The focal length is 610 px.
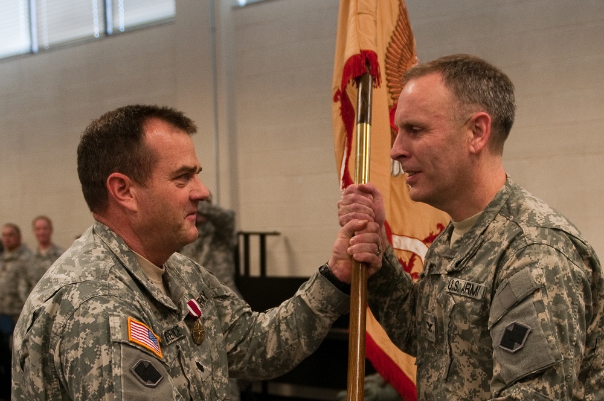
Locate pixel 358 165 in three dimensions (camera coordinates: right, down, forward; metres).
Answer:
(0.17, -0.11, 1.85)

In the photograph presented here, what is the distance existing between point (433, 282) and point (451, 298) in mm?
132

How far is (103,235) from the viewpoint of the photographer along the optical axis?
1.57m

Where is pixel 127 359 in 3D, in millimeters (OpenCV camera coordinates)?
(-365, 333, 1277)

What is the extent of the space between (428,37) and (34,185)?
4791 mm

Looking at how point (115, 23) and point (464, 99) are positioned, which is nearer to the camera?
point (464, 99)

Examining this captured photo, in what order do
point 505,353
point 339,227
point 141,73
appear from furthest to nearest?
point 141,73 > point 339,227 > point 505,353

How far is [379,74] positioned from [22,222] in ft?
19.2

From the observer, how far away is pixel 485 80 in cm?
154

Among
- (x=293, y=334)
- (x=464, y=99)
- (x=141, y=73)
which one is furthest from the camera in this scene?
(x=141, y=73)

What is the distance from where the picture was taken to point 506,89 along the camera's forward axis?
5.15 feet

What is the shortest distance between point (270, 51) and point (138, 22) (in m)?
1.82

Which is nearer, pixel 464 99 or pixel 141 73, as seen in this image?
pixel 464 99

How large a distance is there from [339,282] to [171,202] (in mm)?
550

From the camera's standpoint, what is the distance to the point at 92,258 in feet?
4.85

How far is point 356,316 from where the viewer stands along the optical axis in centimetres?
168

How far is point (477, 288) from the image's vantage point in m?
1.43

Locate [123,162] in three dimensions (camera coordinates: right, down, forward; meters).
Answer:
(-0.46, -0.10, 1.57)

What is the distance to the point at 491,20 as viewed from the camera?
14.8ft

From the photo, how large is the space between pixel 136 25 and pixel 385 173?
4.80m

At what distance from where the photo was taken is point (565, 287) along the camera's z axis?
4.25 ft

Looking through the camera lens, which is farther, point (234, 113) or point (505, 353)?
point (234, 113)

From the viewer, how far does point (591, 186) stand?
420cm
